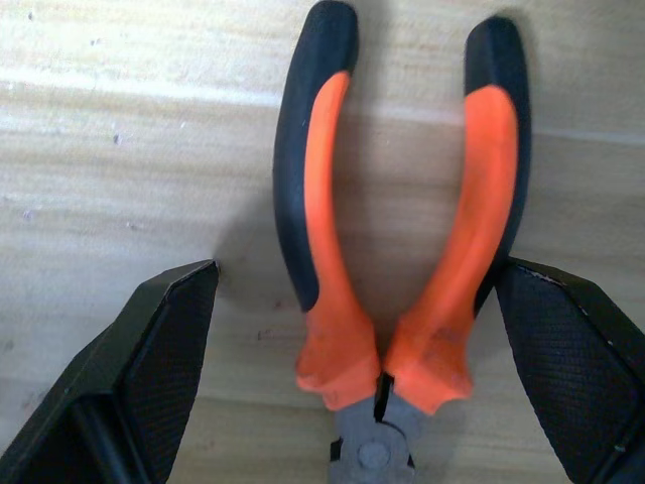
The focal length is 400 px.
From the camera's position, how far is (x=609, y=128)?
0.093 m

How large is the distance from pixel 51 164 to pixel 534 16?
11.5 centimetres

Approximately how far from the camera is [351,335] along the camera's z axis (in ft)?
0.306

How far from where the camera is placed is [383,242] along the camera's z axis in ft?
0.320

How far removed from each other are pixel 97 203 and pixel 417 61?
0.083 m

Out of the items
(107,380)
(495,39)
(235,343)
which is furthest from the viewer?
(235,343)

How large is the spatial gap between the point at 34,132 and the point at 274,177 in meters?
0.058

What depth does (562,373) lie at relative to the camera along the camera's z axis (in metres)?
0.074

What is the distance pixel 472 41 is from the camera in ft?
0.279

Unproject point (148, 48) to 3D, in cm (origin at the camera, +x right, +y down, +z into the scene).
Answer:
(-3.8, -4.2, 8.7)

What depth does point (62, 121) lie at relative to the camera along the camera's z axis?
0.091m

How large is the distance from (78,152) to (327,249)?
0.207 ft

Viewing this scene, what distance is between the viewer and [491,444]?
0.115m

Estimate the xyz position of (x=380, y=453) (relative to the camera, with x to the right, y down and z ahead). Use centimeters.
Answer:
(1.6, 5.6, 10.2)

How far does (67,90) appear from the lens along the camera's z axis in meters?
0.089

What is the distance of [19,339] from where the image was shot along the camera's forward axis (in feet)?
0.344

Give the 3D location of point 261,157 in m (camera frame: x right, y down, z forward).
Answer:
(-0.014, -0.019, 0.094)

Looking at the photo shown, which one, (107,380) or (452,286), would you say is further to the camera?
(452,286)

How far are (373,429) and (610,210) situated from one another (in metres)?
0.080

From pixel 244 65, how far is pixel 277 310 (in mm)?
59

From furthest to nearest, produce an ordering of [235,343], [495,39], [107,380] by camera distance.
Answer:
[235,343]
[495,39]
[107,380]

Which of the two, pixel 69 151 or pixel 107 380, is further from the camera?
pixel 69 151
